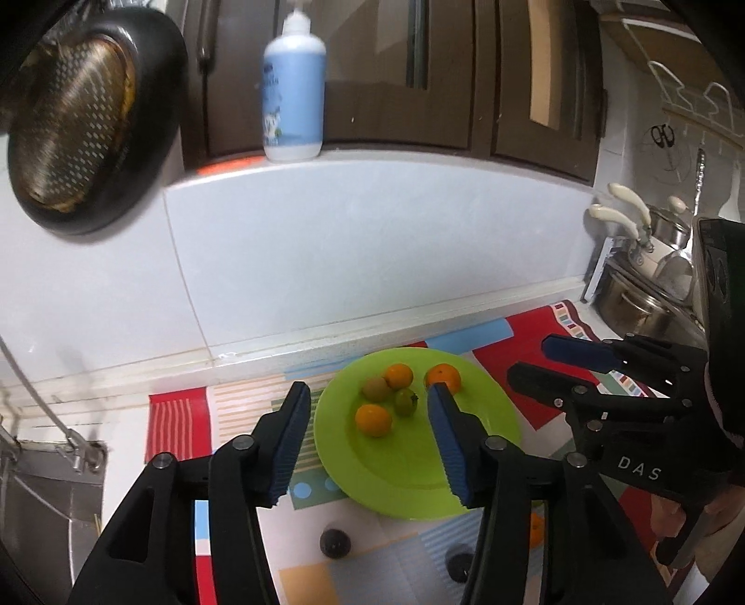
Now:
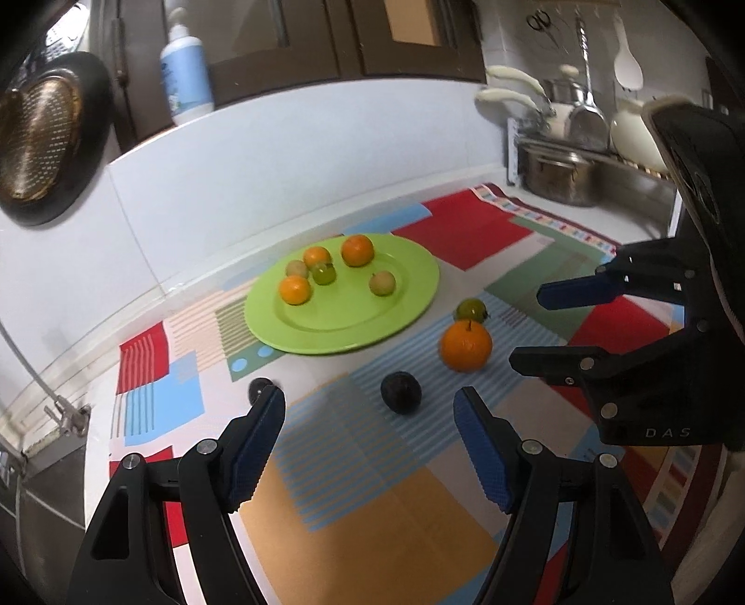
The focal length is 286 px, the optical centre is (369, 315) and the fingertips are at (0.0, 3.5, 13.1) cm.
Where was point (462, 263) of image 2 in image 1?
[535, 417]
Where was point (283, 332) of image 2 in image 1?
[355, 472]
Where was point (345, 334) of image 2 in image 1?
[424, 499]
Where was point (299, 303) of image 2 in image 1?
[376, 437]
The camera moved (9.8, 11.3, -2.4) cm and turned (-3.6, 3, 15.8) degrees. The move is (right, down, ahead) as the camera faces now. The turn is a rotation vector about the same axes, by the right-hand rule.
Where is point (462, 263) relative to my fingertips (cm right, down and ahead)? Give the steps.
Same point in image 1: (535, 417)
Lens distortion: too large to triangulate
Depth ≈ 33.1 cm
Right of the camera ≈ 11.3 cm
Down from the camera ≈ -6.4 cm
From the fingertips = (right, down, depth) - fingertips = (11.3, -6.4, 33.1) - (0.0, 3.5, 13.1) = (11.3, -9.9, 20.0) cm
If I closed now, would that point be between the fingertips? no
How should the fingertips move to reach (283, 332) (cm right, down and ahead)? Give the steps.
Same point in image 1: (355, 472)
Lens distortion: too large to triangulate
Depth ≈ 26.1 cm
Right of the camera ≈ -8.1 cm
Down from the camera ≈ 1.6 cm
From the fingertips = (right, down, depth) - fingertips = (-8.1, 1.6, 26.1) - (0.0, 3.5, 13.1) = (-8.1, -1.9, 13.0) cm
If I closed now, would that point be between the fingertips? no
